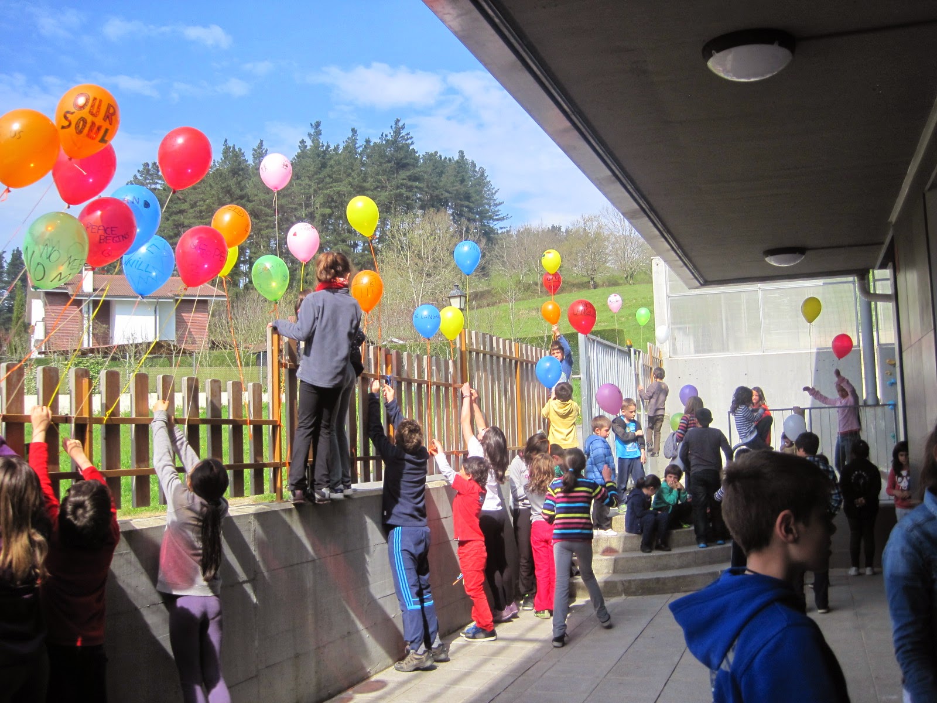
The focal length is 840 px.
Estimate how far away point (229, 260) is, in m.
7.531
